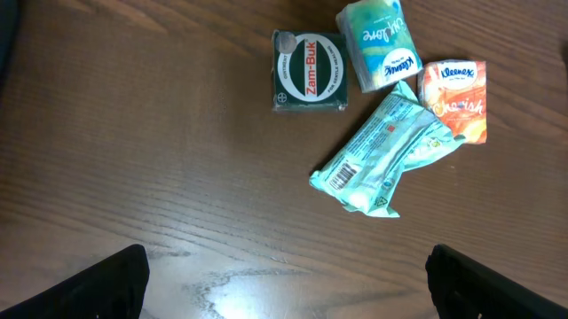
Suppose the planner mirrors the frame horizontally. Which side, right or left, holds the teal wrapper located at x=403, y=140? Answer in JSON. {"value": "left"}
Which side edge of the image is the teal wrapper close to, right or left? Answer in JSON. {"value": "right"}
